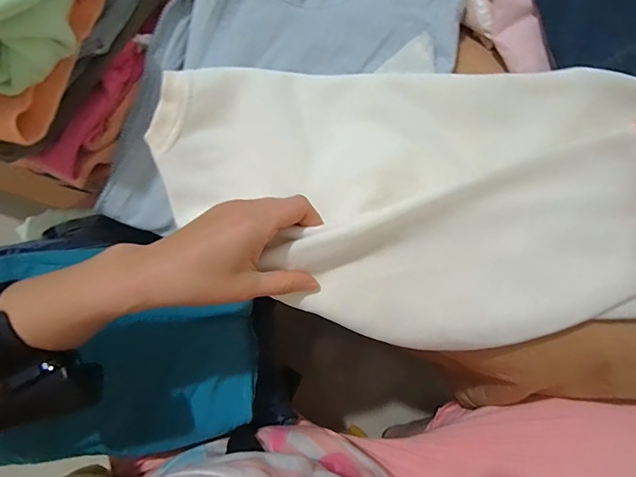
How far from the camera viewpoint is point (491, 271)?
34.5 cm

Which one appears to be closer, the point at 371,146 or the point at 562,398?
the point at 371,146

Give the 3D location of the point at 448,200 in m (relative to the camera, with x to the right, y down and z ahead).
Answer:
(0.110, -0.032, 0.330)

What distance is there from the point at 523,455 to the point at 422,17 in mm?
468

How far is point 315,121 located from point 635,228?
29.7 cm

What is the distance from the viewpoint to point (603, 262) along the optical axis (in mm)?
319

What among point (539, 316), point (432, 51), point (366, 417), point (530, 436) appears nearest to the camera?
point (539, 316)

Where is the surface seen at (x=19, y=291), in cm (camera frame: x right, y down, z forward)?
(-20.1, 3.6, 29.8)

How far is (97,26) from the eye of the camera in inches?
14.35

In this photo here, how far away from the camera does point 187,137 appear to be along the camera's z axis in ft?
1.199

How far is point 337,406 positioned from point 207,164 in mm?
605

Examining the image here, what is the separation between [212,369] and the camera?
0.432 meters

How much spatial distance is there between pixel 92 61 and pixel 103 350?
0.868 ft

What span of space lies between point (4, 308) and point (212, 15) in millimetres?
303

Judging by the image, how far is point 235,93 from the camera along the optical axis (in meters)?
0.369

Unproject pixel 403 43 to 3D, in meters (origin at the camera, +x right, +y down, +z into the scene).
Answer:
(0.082, -0.185, 0.380)

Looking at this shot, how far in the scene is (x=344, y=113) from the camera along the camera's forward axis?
1.230 ft

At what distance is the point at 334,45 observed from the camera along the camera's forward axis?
0.389 meters

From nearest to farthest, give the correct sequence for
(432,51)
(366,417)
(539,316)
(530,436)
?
1. (539,316)
2. (432,51)
3. (530,436)
4. (366,417)

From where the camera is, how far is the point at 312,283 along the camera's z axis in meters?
0.334

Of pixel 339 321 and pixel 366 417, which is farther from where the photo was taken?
pixel 366 417

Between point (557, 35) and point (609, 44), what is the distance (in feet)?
0.157
